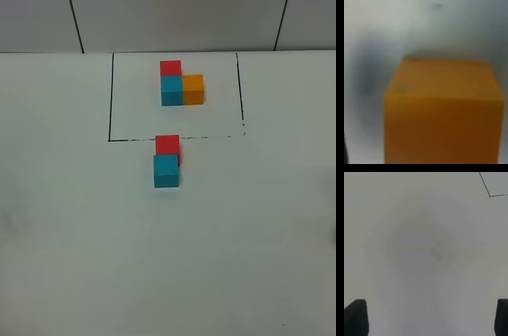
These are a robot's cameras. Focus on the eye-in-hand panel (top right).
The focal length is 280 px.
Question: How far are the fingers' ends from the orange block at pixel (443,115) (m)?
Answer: I'd put it at 0.027 metres.

